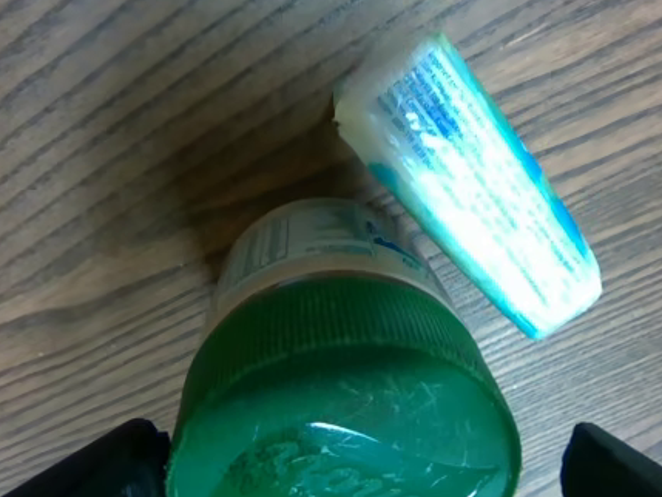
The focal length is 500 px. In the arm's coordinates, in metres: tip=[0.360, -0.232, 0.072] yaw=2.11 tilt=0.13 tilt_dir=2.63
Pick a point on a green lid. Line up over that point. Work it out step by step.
Green lid: pixel (347, 448)
Spot straight below the gripper: (350, 448)
Error right in the image ≈ -0.001 m
Error up in the image ≈ 0.008 m
Image right, in the arm's axes = (cos(yaw), sin(yaw)) = (cos(2.11), sin(2.11)) = (-0.513, 0.858)
Image up, in the arm's axes = (-sin(yaw), cos(yaw)) = (-0.858, -0.513)
Move = error right × image right + error up × image up = -0.001 × (-0.513, 0.858) + 0.008 × (-0.858, -0.513) = (-0.006, -0.005) m
New position = tip + move = (0.360, -0.232) + (-0.006, -0.005) = (0.354, -0.237) m
Distance to move = √((-0.006)² + (-0.005)²) = 0.008 m
Lined up before the move (within 0.02 m)? 0.008 < 0.02, so yes
